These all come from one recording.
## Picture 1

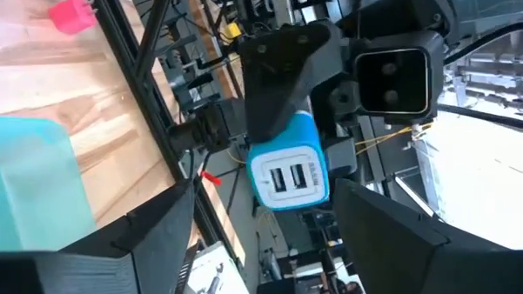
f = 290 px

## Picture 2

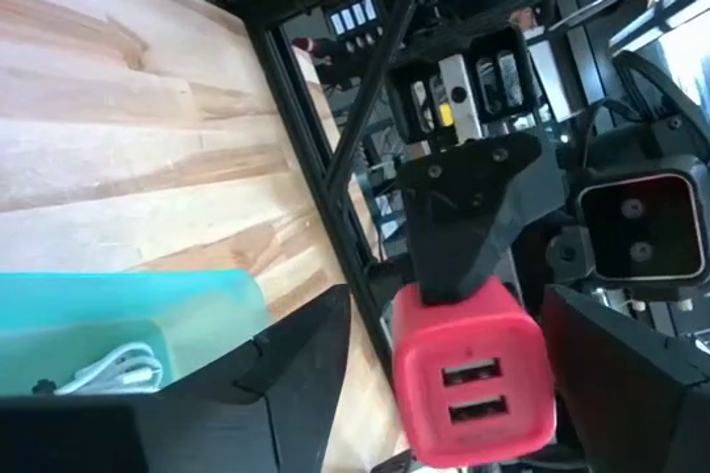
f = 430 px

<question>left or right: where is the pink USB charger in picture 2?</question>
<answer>Right</answer>
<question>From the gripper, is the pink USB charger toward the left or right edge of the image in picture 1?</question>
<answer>Left</answer>
